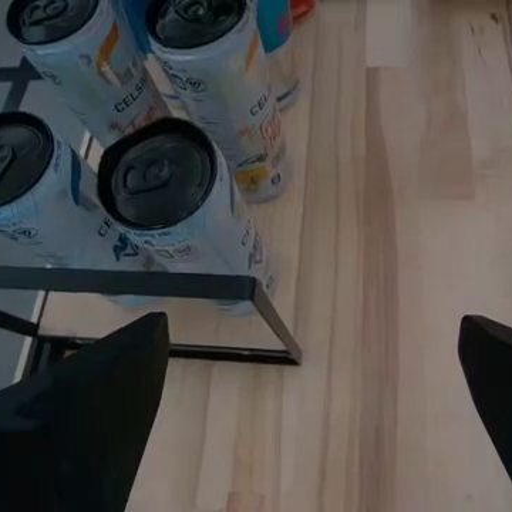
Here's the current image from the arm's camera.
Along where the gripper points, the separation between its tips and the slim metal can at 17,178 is 110mm.
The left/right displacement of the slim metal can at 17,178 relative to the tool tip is 131mm left.
